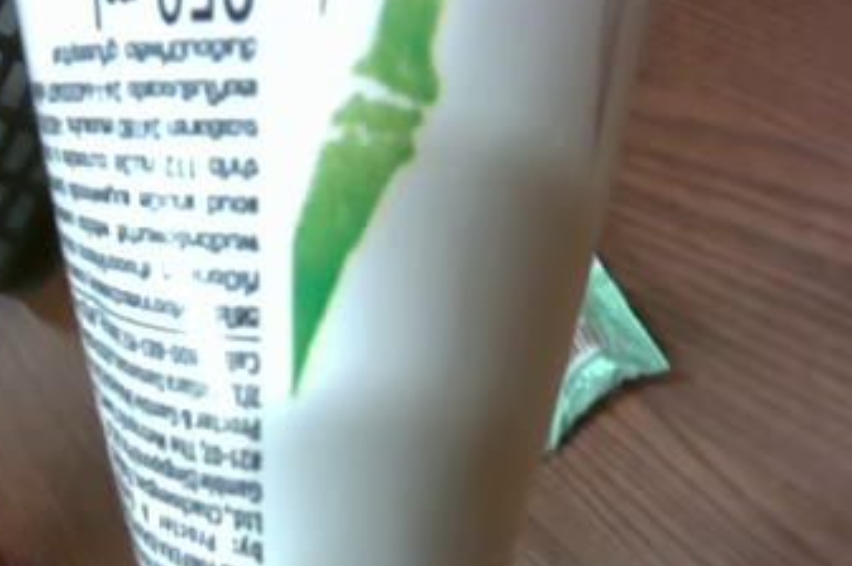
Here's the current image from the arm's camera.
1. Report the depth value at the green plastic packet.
34.6 cm
